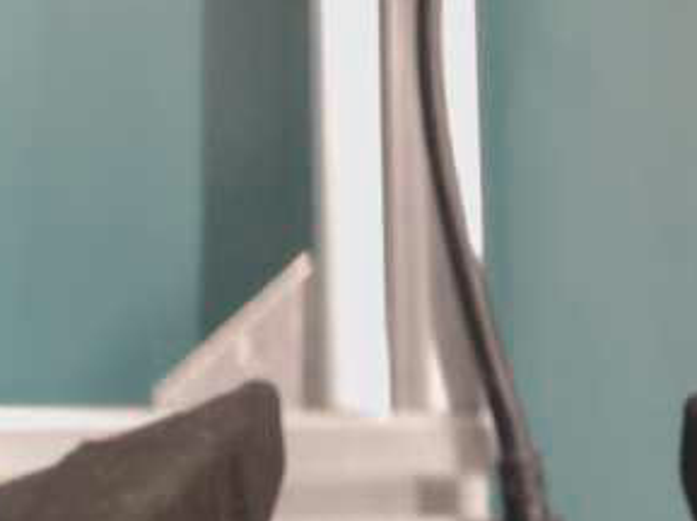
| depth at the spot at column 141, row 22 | 32.3 cm |
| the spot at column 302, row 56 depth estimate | 32.5 cm |
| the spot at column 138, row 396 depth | 30.0 cm |
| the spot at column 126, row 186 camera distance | 31.3 cm |
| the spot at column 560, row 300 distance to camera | 31.4 cm |
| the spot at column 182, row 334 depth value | 30.4 cm |
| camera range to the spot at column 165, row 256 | 30.9 cm |
